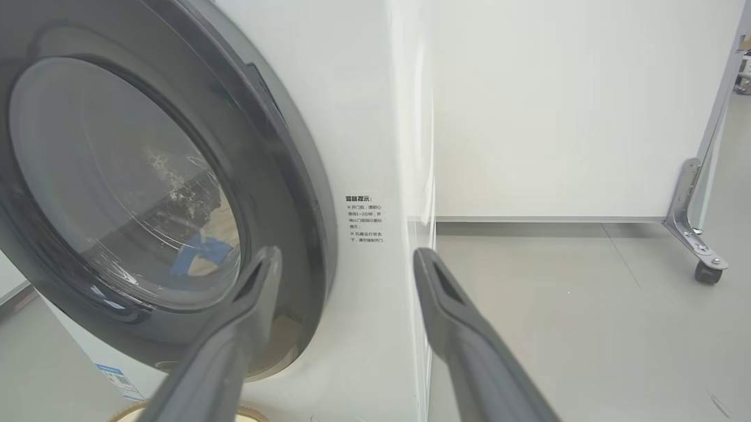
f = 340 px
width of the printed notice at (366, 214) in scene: 2.8 cm
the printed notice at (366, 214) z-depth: 26.8 cm
